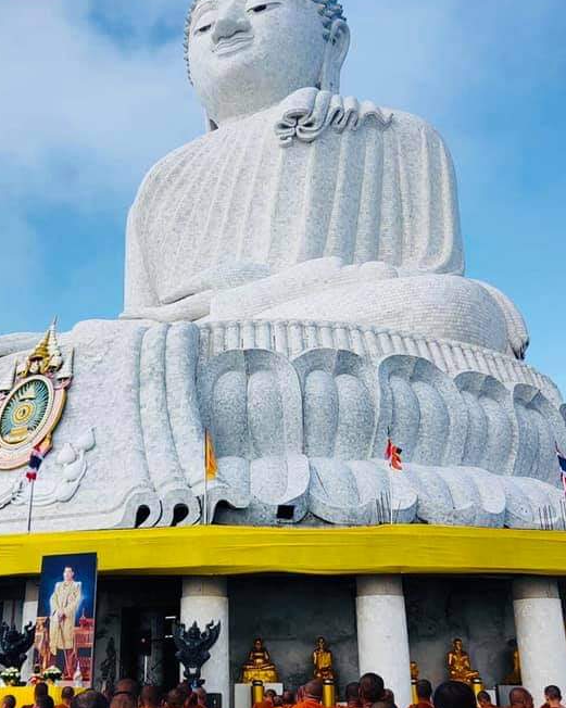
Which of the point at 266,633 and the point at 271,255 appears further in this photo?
the point at 271,255

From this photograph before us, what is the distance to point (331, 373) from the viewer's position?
13.3 m

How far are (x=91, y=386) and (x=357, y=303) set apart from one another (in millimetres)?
4786

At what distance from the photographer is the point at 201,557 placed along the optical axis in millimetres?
10123

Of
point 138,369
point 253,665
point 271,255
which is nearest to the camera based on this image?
point 253,665

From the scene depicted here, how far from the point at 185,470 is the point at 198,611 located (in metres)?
2.06

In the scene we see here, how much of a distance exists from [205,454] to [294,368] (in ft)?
7.51

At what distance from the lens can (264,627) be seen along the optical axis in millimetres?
11647

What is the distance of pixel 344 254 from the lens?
17888 mm

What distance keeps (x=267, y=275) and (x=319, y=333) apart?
134 inches

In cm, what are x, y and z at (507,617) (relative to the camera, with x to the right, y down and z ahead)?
(324, 380, 1233)

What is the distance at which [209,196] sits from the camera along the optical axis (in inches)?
745

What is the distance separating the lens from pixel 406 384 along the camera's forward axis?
532 inches

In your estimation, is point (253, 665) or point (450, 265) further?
point (450, 265)

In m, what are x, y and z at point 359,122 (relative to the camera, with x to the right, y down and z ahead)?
(1.64, -5.03, 19.10)

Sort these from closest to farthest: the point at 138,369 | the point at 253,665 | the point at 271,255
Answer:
the point at 253,665, the point at 138,369, the point at 271,255

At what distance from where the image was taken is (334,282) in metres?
15.8

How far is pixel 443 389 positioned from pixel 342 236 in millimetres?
5318

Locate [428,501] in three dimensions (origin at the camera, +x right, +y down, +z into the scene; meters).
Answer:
(2.05, 2.08, 12.07)

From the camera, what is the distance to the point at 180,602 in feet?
36.7

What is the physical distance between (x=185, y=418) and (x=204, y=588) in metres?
2.70

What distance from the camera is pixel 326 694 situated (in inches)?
422
